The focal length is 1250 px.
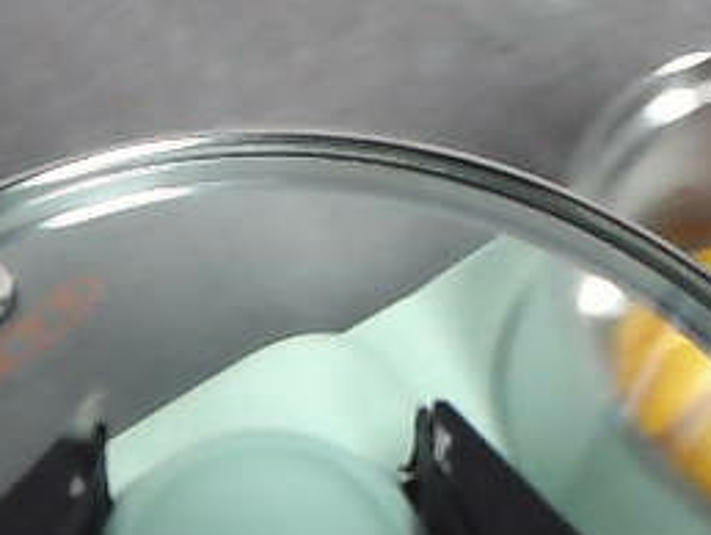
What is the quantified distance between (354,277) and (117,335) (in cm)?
3.2

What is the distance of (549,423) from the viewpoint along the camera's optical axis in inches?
6.26

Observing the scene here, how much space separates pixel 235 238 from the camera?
0.558ft

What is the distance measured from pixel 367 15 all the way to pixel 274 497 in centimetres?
44.0

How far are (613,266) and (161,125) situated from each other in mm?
349

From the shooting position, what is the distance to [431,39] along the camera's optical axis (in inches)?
20.67

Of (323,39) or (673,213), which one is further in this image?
(323,39)

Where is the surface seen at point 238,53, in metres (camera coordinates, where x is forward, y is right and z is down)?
(0.512, -0.048, -0.089)

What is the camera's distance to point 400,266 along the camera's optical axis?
0.168 meters

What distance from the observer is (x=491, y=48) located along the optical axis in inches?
20.70

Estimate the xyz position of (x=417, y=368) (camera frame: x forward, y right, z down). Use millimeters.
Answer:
(161, 8, 13)

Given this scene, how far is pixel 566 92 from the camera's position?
51.8cm

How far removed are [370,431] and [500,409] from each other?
16 millimetres

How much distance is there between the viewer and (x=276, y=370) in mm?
161

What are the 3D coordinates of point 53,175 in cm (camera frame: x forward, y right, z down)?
(17.0, -4.2, -1.3)

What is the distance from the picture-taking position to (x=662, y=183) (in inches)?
13.32

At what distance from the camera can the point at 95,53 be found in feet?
1.659

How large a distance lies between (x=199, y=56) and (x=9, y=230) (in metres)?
0.355
